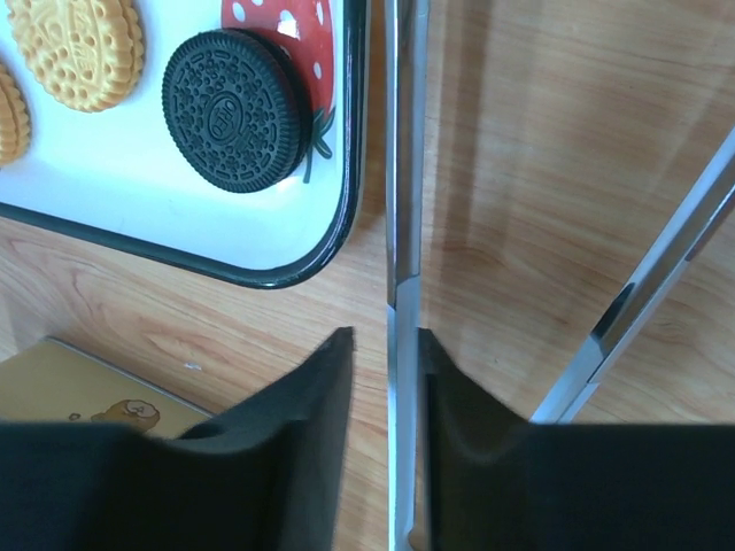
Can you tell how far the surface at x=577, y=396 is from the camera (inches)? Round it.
Somewhere near 6 inches.
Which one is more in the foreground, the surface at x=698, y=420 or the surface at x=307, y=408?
I'd say the surface at x=307, y=408.
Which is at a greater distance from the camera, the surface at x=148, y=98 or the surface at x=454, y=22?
The surface at x=148, y=98 is deeper.
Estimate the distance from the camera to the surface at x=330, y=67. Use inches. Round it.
The surface at x=330, y=67 sits about 5 inches away.
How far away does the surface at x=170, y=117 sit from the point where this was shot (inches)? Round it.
It's 6 inches away.
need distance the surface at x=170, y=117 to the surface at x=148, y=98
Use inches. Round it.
1 inch
